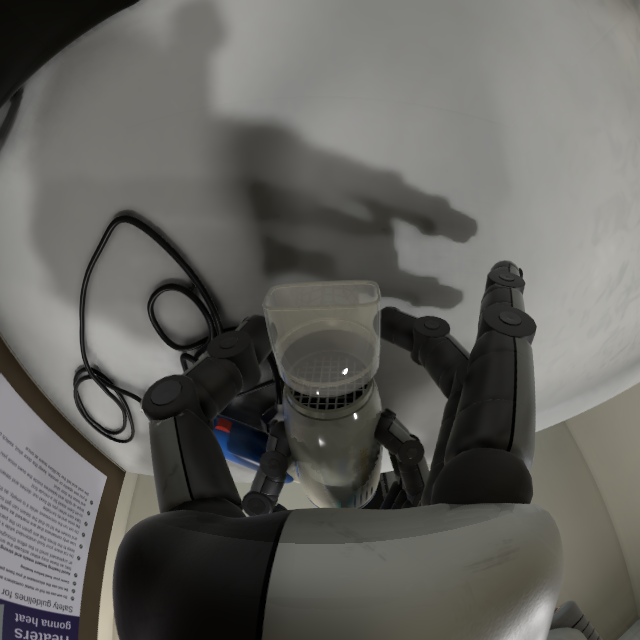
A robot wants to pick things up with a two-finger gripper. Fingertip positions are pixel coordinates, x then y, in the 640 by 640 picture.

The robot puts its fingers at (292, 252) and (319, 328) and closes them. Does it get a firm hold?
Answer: Yes

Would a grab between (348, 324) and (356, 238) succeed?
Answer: Yes

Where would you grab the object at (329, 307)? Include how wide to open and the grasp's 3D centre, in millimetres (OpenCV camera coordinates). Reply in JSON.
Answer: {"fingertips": [[315, 257], [323, 323]], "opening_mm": 38, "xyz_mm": [0, -13, 137]}

